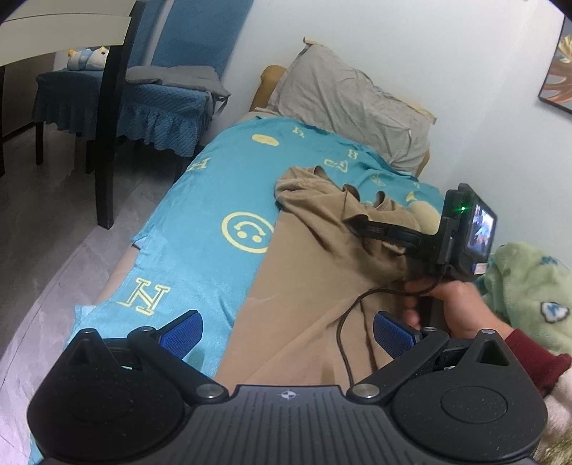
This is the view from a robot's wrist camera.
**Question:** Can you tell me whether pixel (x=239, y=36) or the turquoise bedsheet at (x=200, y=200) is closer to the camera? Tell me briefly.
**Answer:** The turquoise bedsheet at (x=200, y=200), it seems.

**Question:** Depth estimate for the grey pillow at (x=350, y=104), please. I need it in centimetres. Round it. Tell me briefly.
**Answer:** Somewhere near 87 centimeters.

